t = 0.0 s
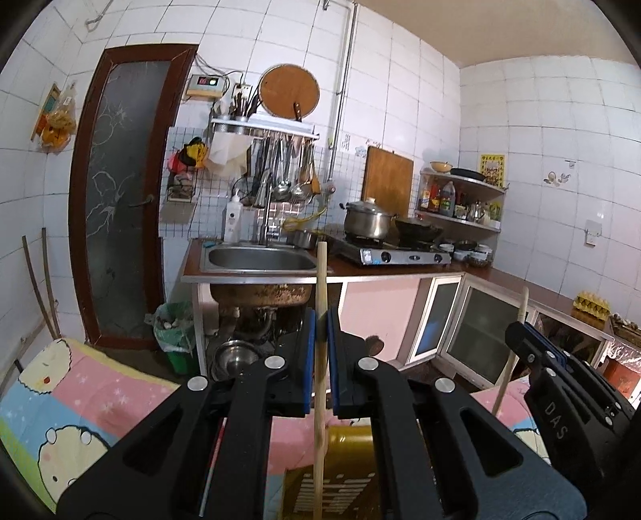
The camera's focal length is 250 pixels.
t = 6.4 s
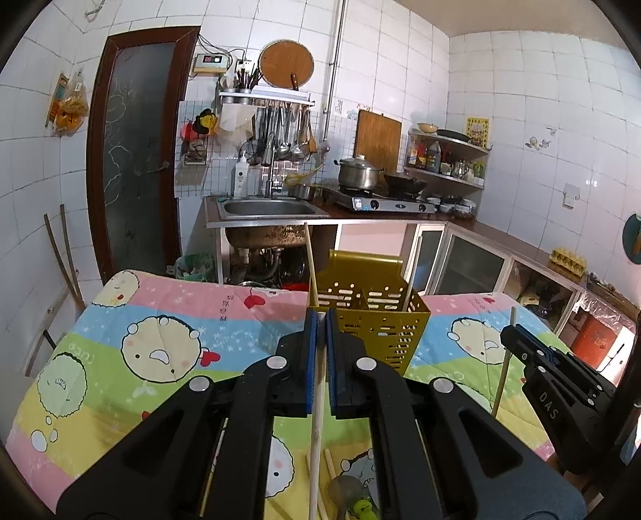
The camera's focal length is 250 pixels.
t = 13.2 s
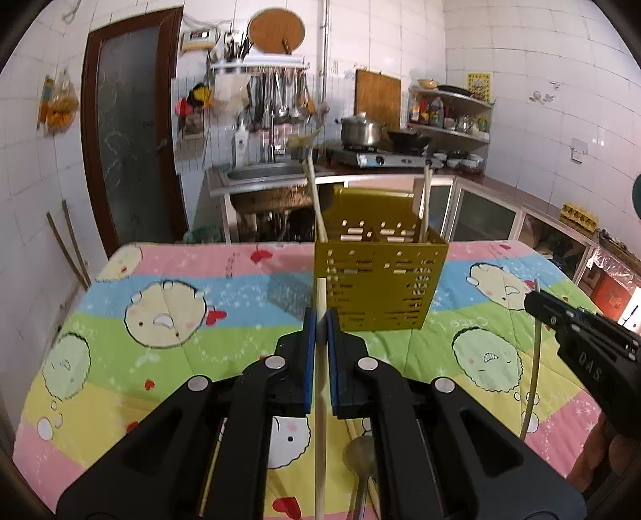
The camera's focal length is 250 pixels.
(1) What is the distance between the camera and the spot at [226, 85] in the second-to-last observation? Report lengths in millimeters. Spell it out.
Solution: one thousand one hundred four millimetres
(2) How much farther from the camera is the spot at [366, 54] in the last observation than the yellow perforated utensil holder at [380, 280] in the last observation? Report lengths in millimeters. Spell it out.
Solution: one thousand seventy-seven millimetres
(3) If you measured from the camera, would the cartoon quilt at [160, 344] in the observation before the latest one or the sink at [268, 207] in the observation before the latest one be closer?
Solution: the cartoon quilt
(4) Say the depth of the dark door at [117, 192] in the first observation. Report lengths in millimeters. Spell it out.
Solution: nine hundred sixty-seven millimetres
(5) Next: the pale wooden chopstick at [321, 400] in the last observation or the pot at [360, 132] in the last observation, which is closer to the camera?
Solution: the pale wooden chopstick
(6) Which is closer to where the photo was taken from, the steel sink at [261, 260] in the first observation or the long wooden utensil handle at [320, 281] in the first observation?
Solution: the long wooden utensil handle
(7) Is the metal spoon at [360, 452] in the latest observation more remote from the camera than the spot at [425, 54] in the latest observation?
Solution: no
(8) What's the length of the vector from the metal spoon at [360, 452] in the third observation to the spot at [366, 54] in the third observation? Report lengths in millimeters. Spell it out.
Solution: two thousand forty-two millimetres
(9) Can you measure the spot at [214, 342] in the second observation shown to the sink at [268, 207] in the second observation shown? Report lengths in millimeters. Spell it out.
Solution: nine hundred seventy-six millimetres
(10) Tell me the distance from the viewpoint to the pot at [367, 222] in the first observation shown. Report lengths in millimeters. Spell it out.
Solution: one thousand one hundred ninety-three millimetres
